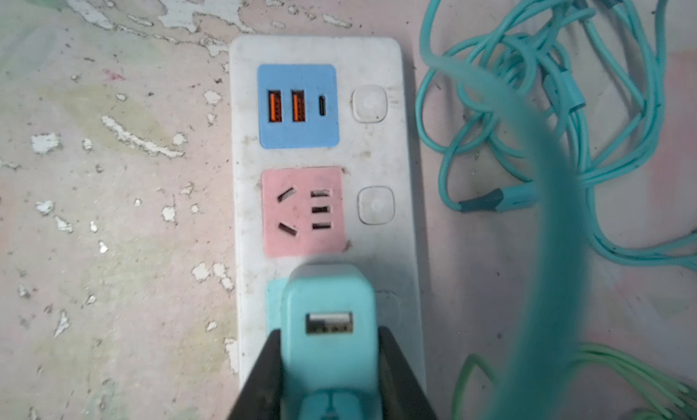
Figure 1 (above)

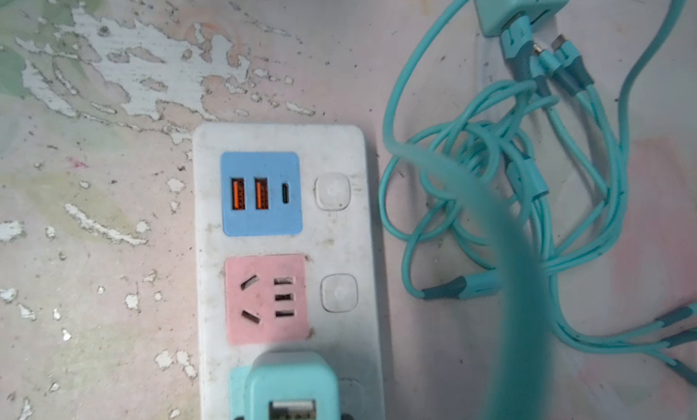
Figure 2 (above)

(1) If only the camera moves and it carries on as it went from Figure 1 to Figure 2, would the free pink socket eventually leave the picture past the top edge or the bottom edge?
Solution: the bottom edge
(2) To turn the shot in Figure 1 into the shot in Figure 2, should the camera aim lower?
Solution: no
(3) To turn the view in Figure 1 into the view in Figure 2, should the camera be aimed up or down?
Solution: up
